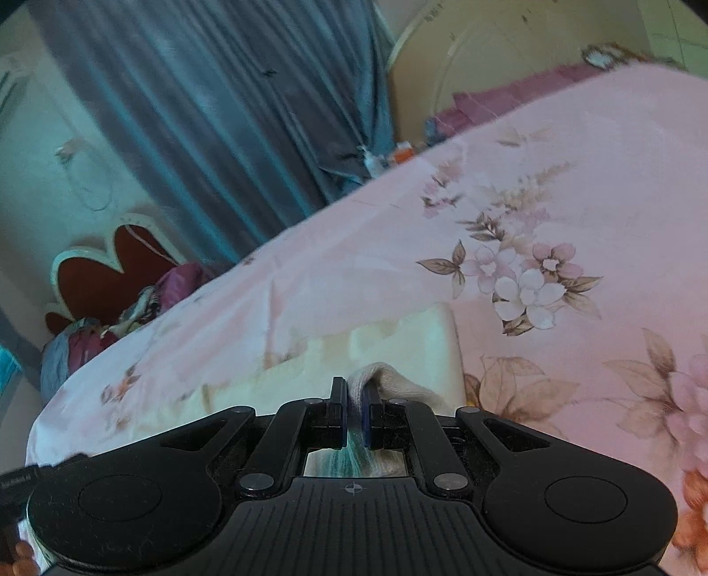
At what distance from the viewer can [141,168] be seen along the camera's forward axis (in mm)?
1234

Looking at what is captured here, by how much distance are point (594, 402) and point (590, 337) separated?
0.05 metres

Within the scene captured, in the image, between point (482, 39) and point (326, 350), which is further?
point (482, 39)

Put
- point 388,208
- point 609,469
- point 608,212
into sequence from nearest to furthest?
point 609,469 < point 608,212 < point 388,208

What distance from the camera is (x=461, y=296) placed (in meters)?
0.27

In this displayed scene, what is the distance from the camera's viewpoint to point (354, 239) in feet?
1.28

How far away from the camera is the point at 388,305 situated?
11.83 inches

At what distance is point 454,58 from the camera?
1.15 meters

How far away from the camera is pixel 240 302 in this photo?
420 mm

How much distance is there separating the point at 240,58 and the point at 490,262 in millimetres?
1369

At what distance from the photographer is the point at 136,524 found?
0.124 feet

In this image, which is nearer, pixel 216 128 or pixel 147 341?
pixel 147 341

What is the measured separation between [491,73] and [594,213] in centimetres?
148.0

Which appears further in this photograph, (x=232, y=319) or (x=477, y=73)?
(x=477, y=73)

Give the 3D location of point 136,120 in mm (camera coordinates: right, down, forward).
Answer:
(-980, -838, 1070)

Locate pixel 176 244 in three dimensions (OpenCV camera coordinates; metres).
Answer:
(-0.936, -0.329, 1.541)

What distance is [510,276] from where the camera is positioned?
251 millimetres

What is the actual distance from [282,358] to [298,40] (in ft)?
4.55

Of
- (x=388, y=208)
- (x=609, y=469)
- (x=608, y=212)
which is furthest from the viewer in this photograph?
(x=388, y=208)

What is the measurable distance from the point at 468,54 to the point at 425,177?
131.1cm

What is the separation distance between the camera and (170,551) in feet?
0.11

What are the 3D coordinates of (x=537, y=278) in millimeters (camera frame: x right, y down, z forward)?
(147, -22, 235)

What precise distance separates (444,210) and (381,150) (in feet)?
3.75
